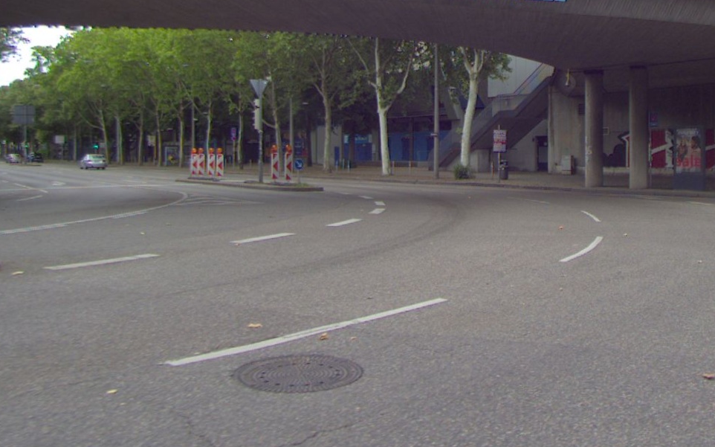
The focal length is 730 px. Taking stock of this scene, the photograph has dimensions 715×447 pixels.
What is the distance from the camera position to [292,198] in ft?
66.1

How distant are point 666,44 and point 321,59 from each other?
31075 millimetres

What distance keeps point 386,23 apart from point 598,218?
11897mm

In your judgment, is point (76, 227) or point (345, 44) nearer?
point (76, 227)

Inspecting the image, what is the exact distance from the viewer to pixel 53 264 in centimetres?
936

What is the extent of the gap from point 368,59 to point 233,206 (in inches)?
1633

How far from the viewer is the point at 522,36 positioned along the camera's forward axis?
25725 mm

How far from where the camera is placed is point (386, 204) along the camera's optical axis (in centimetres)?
1822

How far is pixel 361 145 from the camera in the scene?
245ft

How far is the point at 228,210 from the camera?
16.7 m

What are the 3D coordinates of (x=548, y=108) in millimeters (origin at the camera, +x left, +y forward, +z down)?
(-12382, 45874, -7141)

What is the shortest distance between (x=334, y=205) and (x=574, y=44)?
47.1 feet

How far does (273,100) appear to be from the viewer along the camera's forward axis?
194 feet

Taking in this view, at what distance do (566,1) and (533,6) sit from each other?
102 centimetres

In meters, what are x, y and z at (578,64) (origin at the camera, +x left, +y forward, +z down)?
(-10.22, 32.42, -7.03)

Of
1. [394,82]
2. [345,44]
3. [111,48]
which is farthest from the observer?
[111,48]

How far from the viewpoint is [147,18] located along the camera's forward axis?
76.7 feet

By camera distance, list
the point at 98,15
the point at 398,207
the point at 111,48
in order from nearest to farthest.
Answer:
the point at 398,207, the point at 98,15, the point at 111,48

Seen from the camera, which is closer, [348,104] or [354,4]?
[354,4]

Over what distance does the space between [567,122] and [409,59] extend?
552 inches

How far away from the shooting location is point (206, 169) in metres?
38.0

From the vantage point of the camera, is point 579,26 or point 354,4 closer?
point 354,4

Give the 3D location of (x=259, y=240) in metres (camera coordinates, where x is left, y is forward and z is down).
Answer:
(1.45, 11.49, 0.23)
